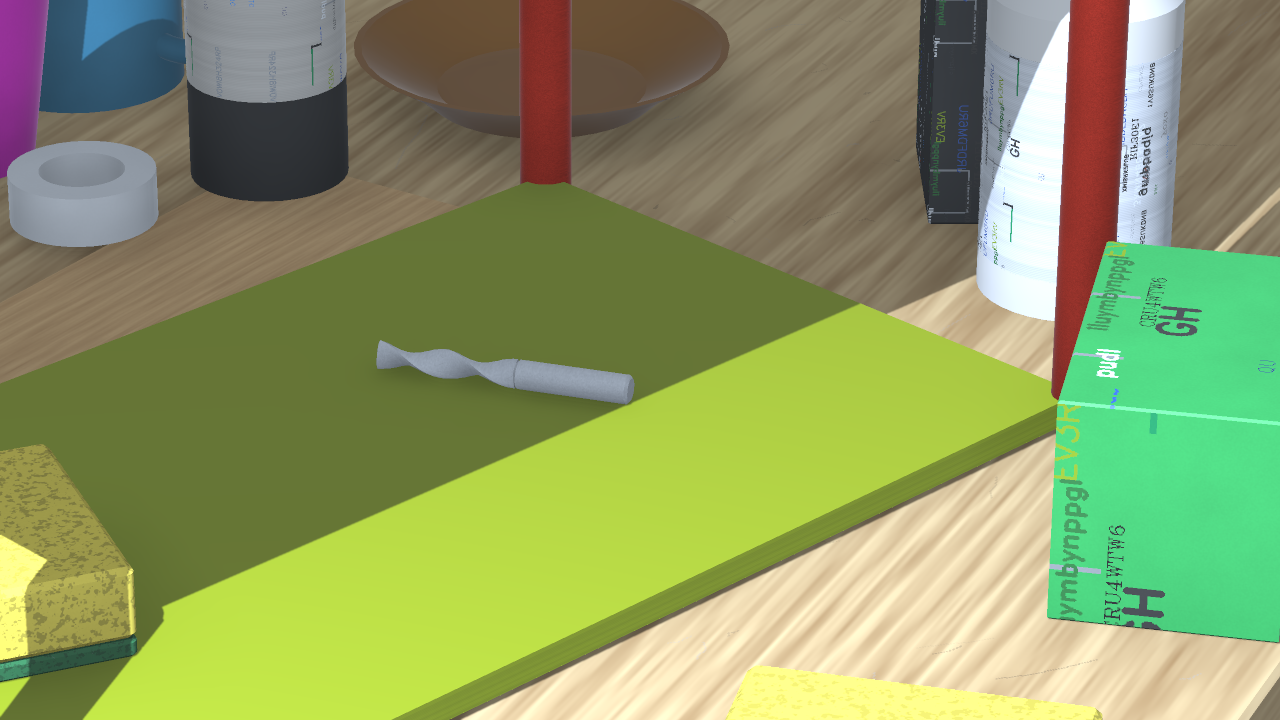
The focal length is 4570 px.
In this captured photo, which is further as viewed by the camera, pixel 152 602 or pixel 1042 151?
pixel 1042 151

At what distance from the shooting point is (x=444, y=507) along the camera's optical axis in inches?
57.80

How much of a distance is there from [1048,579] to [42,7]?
48.8 cm

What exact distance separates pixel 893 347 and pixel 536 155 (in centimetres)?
18.9

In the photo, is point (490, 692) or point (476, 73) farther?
point (476, 73)

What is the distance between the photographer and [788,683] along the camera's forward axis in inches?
51.97

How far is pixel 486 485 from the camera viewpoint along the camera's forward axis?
1.482m

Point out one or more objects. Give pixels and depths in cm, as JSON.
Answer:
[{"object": "plate", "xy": [482, 58], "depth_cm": 183.7}]

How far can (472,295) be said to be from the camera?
161.4 centimetres

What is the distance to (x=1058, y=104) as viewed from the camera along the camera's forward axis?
1590 millimetres

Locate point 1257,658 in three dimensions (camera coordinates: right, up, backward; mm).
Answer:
(190, -92, -1406)

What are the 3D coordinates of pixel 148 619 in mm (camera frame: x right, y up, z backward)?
(-151, -80, -1400)

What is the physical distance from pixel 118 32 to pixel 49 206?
0.138 meters

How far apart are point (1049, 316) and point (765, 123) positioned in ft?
0.672

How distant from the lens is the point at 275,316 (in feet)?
5.242

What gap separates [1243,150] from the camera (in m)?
1.766

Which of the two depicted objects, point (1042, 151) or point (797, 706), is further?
point (1042, 151)

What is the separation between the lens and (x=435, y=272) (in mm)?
1632
